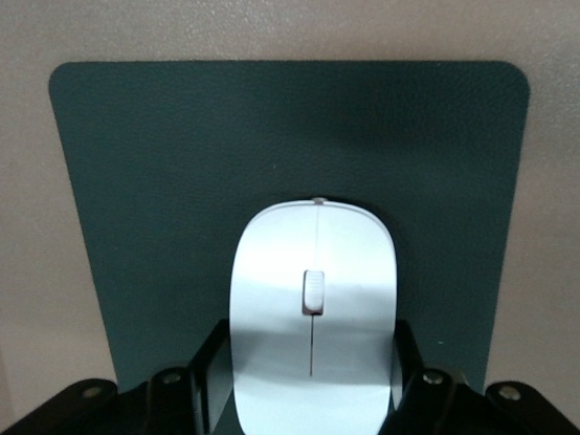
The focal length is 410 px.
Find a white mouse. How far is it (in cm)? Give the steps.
Location: (312, 284)
Endpoints: (230, 322), (394, 322)
Apparent size = 394 - 230 = 164 px
Actual size: about 5.6 cm
Distance from the camera = focal length * actual size / apparent size = 410 * 5.6 / 164 = 14.0 cm
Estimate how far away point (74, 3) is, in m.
0.131
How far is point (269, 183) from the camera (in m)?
0.147
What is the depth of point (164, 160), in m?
0.147
